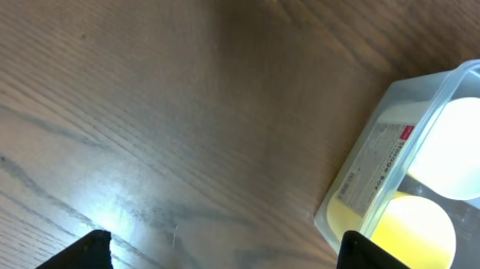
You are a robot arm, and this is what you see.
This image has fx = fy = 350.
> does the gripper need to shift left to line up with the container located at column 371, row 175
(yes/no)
no
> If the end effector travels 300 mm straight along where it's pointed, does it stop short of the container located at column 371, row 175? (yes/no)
no
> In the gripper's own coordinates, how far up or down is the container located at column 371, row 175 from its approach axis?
down by 80 mm
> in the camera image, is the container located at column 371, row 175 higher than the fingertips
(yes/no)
yes
